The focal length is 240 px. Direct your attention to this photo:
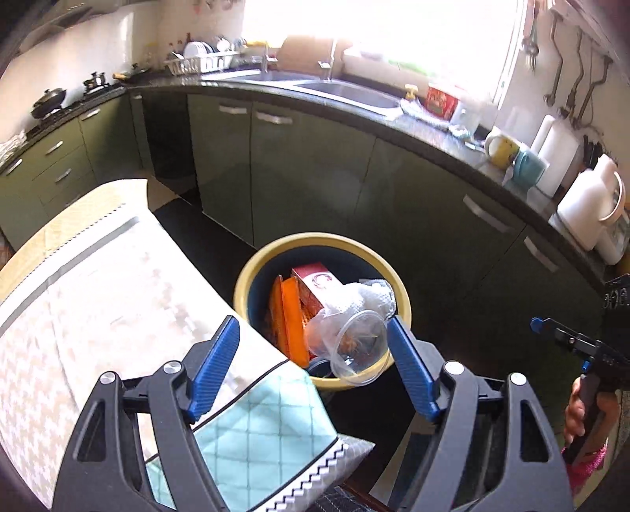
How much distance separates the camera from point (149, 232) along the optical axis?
27.7cm

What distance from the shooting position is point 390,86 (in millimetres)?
809

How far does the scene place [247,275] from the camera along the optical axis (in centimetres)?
31.1

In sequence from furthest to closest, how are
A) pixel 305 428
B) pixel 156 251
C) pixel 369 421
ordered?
pixel 369 421, pixel 156 251, pixel 305 428

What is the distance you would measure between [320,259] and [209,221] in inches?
41.66

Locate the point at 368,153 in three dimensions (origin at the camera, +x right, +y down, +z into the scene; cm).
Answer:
(13.3, -24.8, 52.8)

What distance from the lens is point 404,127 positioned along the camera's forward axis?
0.467m

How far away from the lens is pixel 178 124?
88.5 centimetres

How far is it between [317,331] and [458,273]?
19.13 inches

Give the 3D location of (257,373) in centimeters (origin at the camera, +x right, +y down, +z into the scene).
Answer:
(-4.8, 9.9, 18.9)

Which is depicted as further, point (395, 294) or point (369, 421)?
point (369, 421)

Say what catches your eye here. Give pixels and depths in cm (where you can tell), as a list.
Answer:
- yellow-rimmed trash bin (251, 276): 31.6 cm
- patterned tablecloth (98, 299)

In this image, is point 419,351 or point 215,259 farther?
point 215,259

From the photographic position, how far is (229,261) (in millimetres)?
1081

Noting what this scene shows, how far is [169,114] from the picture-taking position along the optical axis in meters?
0.878

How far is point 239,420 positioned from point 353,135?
579mm

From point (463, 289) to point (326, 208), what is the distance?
18.58 inches

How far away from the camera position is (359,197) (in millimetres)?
626
